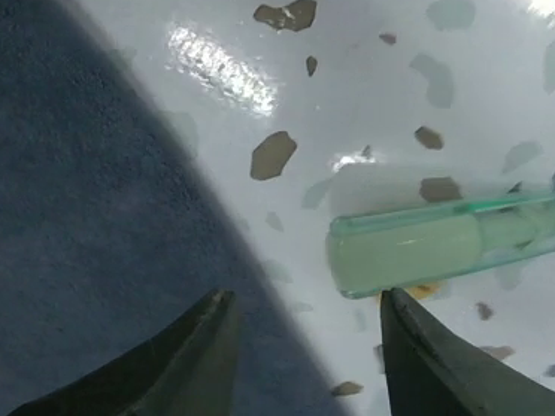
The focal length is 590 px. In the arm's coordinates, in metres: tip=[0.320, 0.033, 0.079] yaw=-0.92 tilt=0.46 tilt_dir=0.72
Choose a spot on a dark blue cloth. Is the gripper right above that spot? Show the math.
Dark blue cloth: at (18, 227)
Where the gripper would land: (316, 201)
Offset right in the image ≈ -0.108 m
Offset up in the image ≈ -0.010 m
Image right, in the arm's axes = (cos(yaw), sin(yaw)) = (cos(-0.92), sin(-0.92)) = (0.606, -0.796)
Image up, in the arm's axes = (-sin(yaw), cos(yaw)) = (0.796, 0.606)
Move = offset right × image right + offset up × image up = -0.108 × (0.606, -0.796) + (-0.010) × (0.796, 0.606) = (-0.073, 0.080) m
New position = tip + move = (0.320, 0.033) + (-0.073, 0.080) = (0.247, 0.113) m
Distance to move = √((-0.073)² + 0.080²) = 0.108 m
Lined up (within 0.02 m)? 0.108 ≥ 0.02, so no
